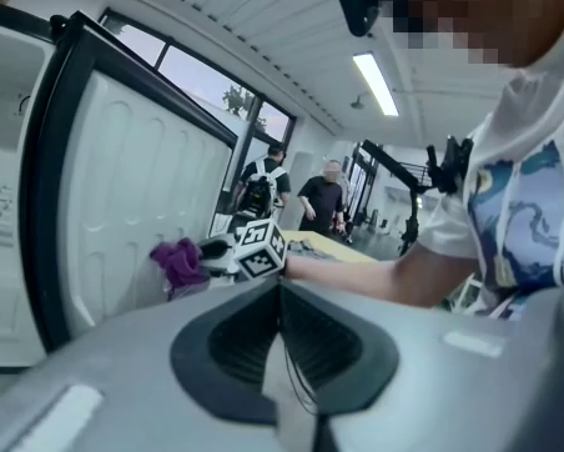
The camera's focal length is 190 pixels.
The distance between the camera and the surface at 417,89 comes out to 1.6 metres.
Of the surface at 311,141 and the surface at 322,44, the shallower in depth is the surface at 322,44.
The z-distance from the camera to the surface at 313,56 is 1.7 metres.
Judging by eye, the surface at 354,43 is 1.3 metres from the camera.
Measured point to point, the surface at 313,56 and the surface at 159,41 are 1.9 metres apart.
The surface at 159,41 appears at a camera distance of 1.3 metres.
The estimated distance from the surface at 220,56 to the surface at 322,44 is 1.3 metres.
distance from the surface at 354,43 to the surface at 311,141 is roughly 1.9 metres
